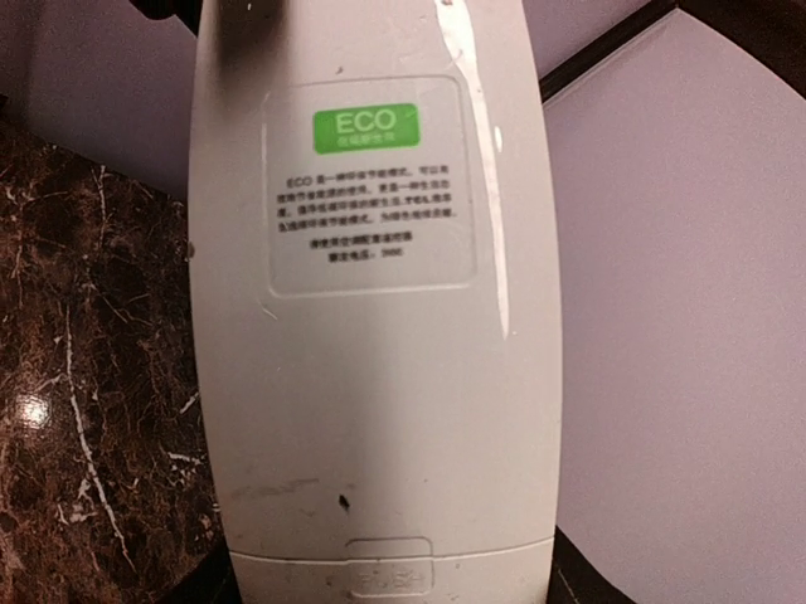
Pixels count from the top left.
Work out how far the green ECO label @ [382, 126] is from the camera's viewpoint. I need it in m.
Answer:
Close to 0.057 m.
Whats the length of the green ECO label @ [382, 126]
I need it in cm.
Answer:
1.5 cm or so.
